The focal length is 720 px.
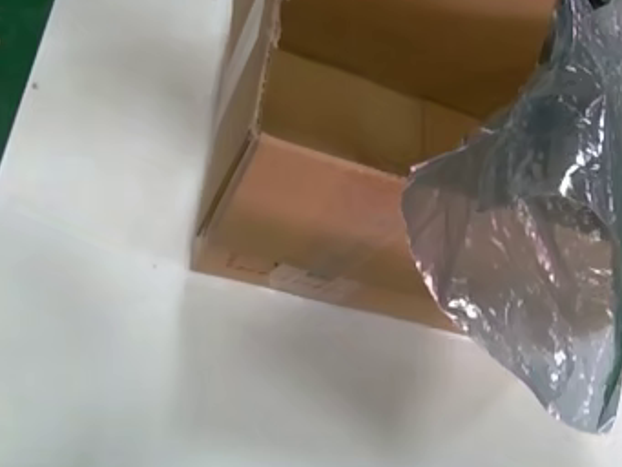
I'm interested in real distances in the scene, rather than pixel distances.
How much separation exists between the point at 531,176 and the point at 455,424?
1.095 ft

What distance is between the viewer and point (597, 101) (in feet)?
0.81

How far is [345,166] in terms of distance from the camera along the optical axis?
387mm

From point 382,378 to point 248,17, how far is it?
0.27 metres

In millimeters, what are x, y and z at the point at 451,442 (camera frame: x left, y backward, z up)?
(-105, -517, -156)

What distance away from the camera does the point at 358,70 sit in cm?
64.2

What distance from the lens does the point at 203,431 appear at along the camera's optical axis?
0.46m

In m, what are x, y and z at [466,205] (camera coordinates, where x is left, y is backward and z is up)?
(-0.053, -0.242, 0.009)

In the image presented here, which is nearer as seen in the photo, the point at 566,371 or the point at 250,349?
the point at 566,371

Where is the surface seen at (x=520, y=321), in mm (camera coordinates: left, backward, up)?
(-78, -259, -33)

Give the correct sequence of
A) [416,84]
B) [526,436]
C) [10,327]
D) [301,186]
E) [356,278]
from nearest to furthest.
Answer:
[301,186] < [10,327] < [356,278] < [526,436] < [416,84]

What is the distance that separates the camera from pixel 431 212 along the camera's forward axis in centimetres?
24.3

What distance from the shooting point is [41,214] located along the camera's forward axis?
1.598ft

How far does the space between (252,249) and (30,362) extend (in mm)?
152

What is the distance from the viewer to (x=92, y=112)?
0.54 metres

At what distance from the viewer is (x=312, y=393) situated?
1.630 feet

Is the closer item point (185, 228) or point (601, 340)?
point (601, 340)

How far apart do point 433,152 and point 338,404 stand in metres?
0.26

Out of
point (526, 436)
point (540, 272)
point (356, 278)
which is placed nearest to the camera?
point (540, 272)

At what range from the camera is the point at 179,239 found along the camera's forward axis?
0.52 metres

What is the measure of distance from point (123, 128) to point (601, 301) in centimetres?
39.3

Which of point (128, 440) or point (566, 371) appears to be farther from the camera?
point (128, 440)

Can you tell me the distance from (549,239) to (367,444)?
0.29 metres
